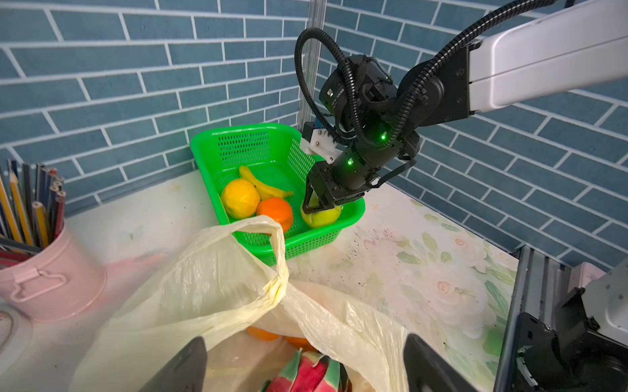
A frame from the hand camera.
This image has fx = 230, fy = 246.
further back: point column 284, row 207 or point column 402, row 41 ... point column 402, row 41
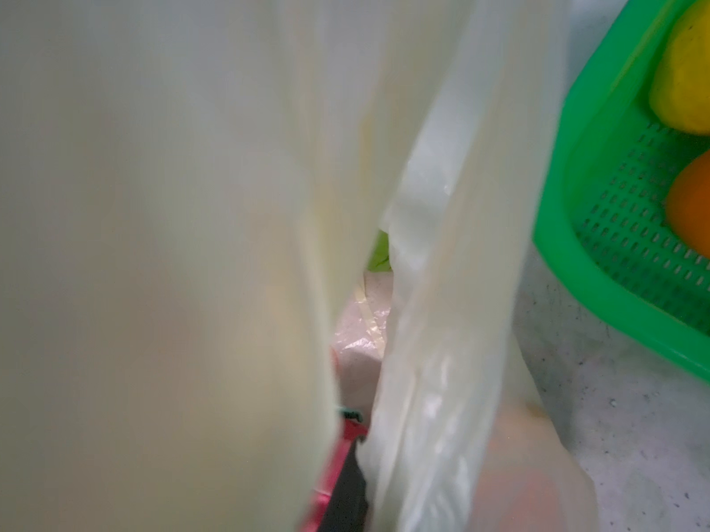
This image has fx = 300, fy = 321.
further back: point column 594, row 448 or point column 338, row 500 ... point column 594, row 448
